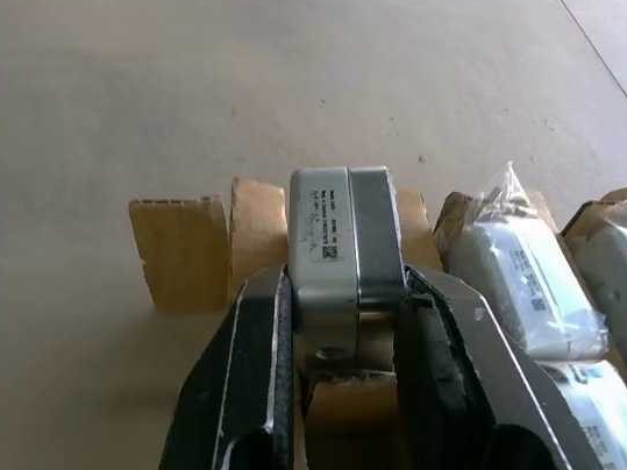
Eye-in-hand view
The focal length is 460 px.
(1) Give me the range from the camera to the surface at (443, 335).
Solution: Its depth is about 2.8 inches.
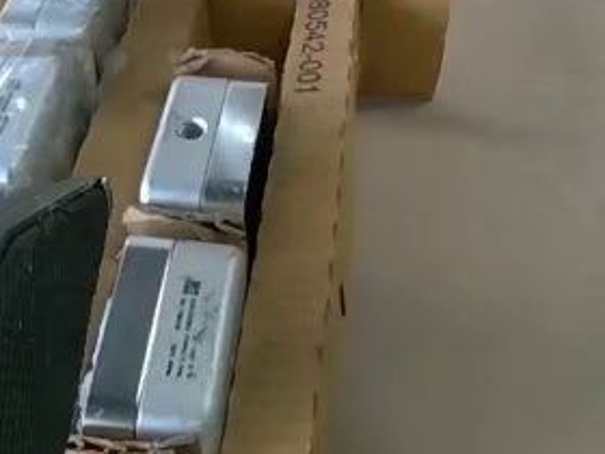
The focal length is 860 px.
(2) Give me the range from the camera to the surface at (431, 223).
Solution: Its depth is about 8.9 inches.
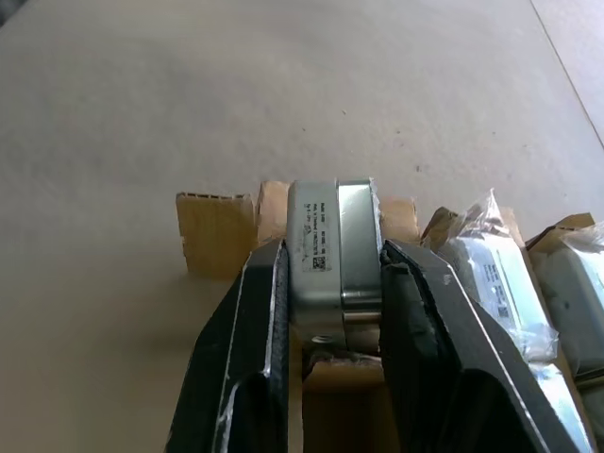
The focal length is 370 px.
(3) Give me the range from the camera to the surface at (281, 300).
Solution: Its depth is about 2.9 inches.
